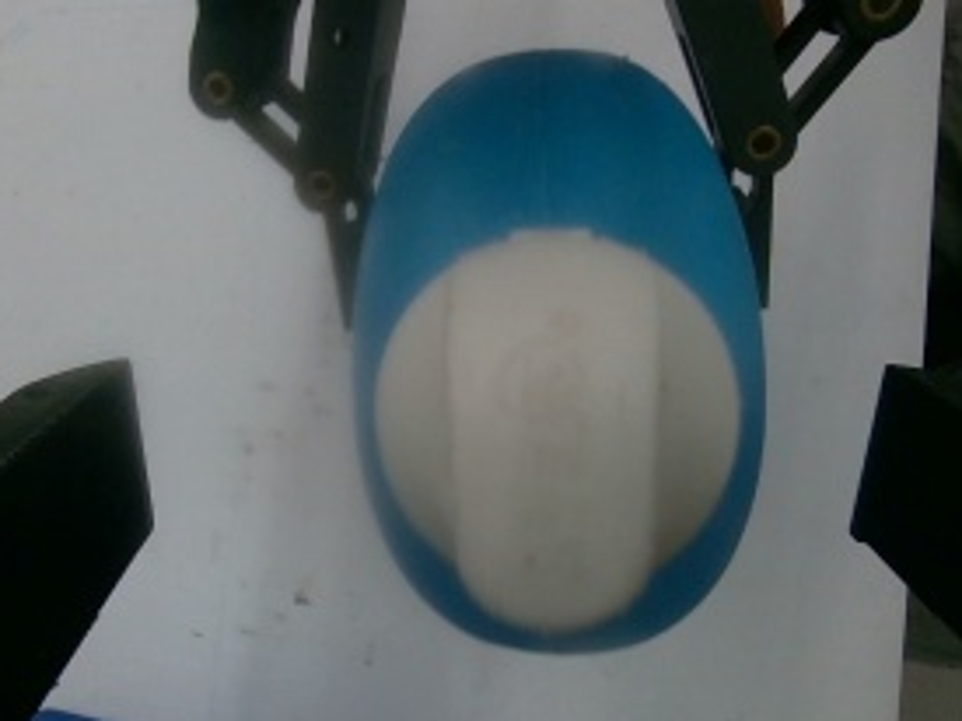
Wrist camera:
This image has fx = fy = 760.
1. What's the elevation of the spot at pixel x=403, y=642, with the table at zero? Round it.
Its height is 0 inches.
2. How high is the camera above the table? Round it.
It's 14 inches up.
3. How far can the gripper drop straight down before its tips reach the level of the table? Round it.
I'd estimate 9 inches.
